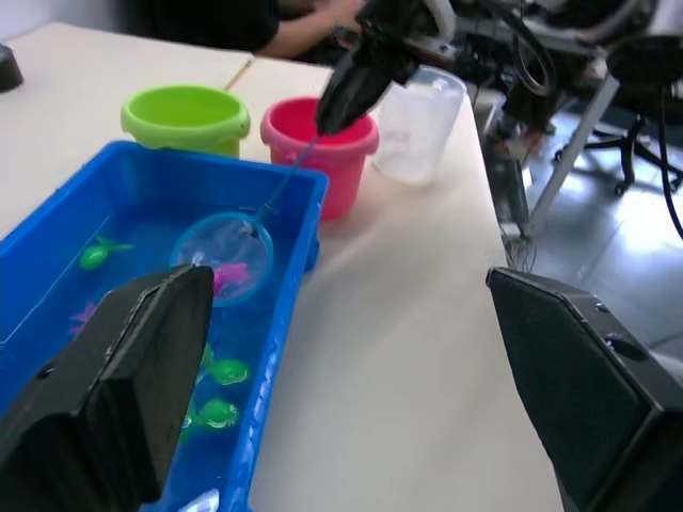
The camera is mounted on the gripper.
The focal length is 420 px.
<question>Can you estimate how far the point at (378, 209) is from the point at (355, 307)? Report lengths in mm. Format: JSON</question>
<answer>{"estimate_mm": 150}</answer>
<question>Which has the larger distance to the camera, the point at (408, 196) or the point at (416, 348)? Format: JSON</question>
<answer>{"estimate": "point at (408, 196)"}</answer>
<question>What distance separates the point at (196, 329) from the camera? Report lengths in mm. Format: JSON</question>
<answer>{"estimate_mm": 89}</answer>
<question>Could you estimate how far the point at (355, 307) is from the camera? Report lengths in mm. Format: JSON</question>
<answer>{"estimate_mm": 334}</answer>
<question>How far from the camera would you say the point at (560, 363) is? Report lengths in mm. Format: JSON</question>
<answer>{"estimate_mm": 73}</answer>
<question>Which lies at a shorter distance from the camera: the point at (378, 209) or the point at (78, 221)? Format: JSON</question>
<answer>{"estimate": "point at (78, 221)"}</answer>
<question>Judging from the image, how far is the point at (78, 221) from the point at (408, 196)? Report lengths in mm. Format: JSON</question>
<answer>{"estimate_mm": 326}</answer>
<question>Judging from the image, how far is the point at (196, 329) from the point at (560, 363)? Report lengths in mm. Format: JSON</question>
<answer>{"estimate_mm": 71}</answer>
